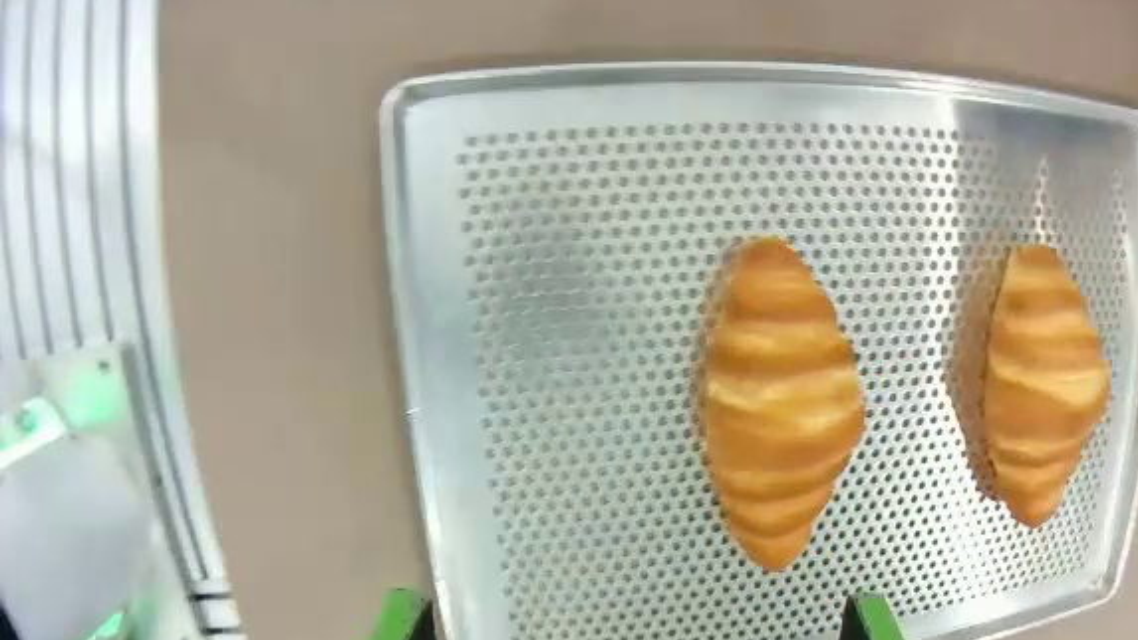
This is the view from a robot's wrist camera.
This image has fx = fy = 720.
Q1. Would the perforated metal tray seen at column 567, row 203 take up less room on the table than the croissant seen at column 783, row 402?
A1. No.

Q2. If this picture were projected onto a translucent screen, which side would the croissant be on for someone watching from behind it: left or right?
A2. Left.

